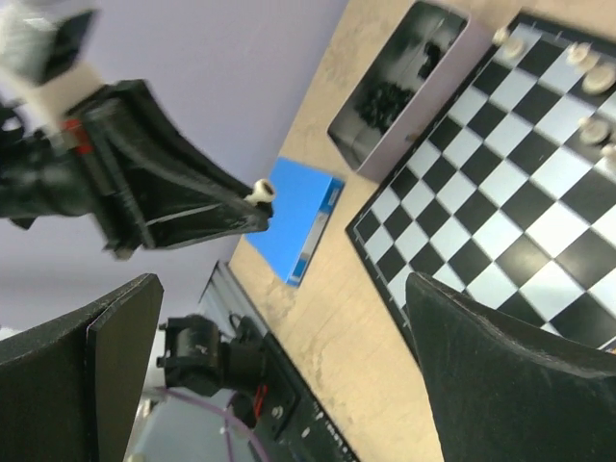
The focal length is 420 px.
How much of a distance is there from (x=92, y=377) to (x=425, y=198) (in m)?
0.374

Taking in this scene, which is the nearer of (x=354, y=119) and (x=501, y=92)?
(x=501, y=92)

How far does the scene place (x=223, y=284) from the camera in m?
0.779

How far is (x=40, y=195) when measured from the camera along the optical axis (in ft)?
0.853

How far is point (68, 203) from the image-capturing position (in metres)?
0.263

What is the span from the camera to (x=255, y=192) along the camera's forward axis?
274 millimetres

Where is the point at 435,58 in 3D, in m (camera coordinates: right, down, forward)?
(0.143, -0.194, 0.479)

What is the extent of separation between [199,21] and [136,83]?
18.76 inches

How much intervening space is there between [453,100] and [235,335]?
468 mm

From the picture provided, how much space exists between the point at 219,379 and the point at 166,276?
0.336m

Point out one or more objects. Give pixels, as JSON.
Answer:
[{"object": "grey tray", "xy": [410, 87]}]

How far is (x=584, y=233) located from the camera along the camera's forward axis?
29.5 cm

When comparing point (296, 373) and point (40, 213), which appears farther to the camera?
point (296, 373)

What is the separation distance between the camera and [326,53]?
731 mm

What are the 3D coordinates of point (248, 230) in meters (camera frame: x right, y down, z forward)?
(-0.040, 0.000, 0.280)

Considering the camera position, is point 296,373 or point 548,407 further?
point 296,373

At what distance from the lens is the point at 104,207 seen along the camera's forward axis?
252mm

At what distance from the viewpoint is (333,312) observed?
50.9 cm
